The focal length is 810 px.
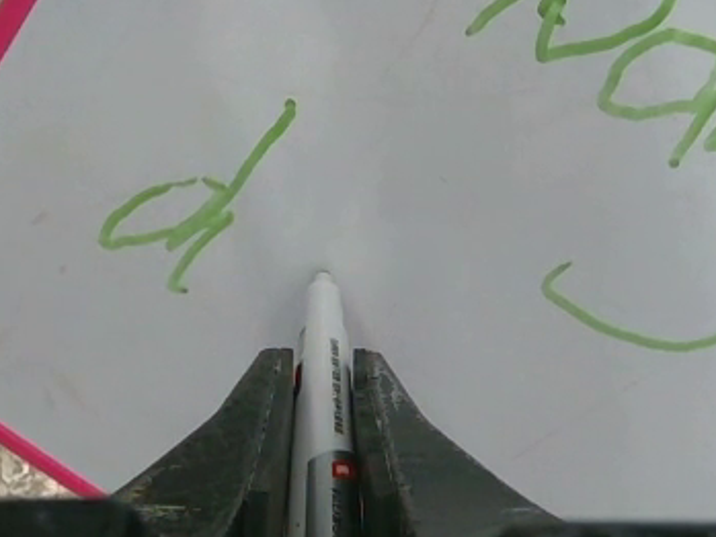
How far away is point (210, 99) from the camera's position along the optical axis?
17.5 centimetres

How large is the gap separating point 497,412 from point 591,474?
29mm

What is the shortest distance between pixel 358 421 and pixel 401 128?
8.0 cm

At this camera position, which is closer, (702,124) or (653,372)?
(702,124)

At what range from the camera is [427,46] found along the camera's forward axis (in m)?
0.167

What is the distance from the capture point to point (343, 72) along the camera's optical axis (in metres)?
0.170

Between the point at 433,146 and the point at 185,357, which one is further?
the point at 185,357

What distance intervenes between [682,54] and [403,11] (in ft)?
0.186

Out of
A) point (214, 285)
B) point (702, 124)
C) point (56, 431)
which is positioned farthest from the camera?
point (56, 431)

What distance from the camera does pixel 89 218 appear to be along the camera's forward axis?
18.9 centimetres

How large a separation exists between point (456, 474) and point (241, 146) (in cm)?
10.9

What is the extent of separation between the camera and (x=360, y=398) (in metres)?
0.119

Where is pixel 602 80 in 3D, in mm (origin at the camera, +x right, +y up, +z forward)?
(50, 39, 167)

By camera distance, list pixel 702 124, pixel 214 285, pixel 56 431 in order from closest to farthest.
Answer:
pixel 702 124, pixel 214 285, pixel 56 431

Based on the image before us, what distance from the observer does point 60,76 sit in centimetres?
17.6

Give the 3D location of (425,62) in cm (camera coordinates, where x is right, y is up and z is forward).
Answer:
(1.4, 4.3, 16.8)

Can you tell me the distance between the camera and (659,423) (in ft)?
0.646

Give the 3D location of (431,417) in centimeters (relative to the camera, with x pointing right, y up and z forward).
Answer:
(1.8, -3.6, 19.8)

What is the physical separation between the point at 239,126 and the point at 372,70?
0.032 meters

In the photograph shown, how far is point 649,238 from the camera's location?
0.180 meters

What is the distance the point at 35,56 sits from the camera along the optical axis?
0.575 ft

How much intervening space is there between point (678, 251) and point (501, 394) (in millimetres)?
52

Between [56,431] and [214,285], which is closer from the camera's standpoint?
[214,285]
